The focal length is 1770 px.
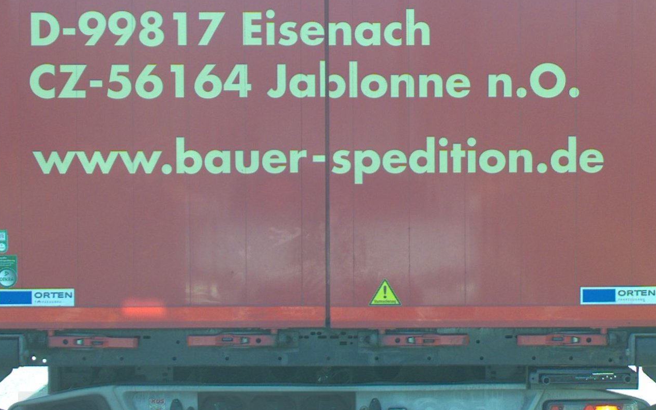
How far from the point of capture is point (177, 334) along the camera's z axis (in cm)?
636

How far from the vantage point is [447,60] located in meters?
6.39

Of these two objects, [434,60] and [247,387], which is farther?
[247,387]

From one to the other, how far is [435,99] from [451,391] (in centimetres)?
243

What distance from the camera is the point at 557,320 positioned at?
630 cm

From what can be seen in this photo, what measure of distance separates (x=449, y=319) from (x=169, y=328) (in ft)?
3.27

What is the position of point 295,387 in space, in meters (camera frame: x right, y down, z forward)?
(-0.16, 0.89, 8.69)

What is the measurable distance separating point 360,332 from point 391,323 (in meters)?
0.12

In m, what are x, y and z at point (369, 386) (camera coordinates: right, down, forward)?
(0.20, 0.87, 8.50)

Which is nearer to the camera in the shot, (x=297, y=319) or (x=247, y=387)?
(x=297, y=319)

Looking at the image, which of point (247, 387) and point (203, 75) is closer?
point (203, 75)

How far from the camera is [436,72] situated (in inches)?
248

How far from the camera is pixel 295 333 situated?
631cm

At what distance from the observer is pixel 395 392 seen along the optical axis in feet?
27.9

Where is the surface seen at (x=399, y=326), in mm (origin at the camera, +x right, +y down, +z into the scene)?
(253, 429, 6301)

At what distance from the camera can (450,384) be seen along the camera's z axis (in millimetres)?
8522

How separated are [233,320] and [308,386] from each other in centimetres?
228

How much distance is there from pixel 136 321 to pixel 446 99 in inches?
54.4

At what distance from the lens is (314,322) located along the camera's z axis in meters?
6.33

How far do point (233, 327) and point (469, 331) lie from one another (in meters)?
0.84

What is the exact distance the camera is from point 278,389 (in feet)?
27.9
